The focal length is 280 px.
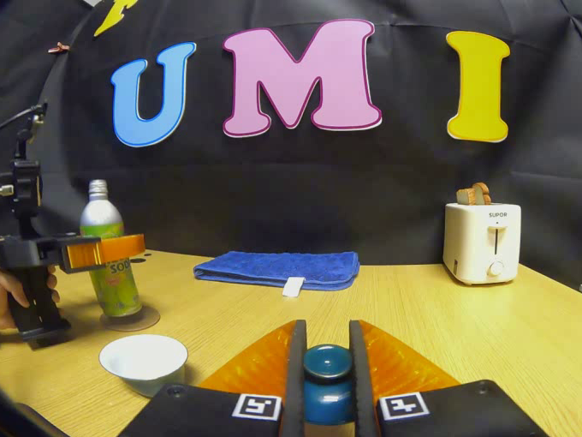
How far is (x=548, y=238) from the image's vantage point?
0.44 meters

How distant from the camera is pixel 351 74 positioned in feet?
1.77

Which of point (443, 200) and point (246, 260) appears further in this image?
point (246, 260)

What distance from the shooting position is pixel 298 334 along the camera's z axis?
0.13 metres

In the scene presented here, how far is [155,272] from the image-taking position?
2.122 ft

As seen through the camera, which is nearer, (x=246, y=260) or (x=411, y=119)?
(x=411, y=119)

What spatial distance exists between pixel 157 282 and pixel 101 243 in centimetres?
33.4

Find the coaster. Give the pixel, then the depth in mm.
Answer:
[131, 322], 346 mm

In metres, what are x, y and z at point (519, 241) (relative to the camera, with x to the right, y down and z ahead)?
(0.403, 0.053, 0.363)

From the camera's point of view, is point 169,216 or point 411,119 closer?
point 411,119

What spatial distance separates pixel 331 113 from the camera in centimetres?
58.4

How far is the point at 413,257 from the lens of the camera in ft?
2.11

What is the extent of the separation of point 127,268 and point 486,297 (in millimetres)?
572

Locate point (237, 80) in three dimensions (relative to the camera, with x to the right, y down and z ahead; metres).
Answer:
(-0.149, -0.396, 0.619)

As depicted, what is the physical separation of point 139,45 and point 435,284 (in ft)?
3.75

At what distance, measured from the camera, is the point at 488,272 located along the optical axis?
393 mm

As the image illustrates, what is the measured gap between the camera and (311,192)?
0.67 m

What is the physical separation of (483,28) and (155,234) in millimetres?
1147
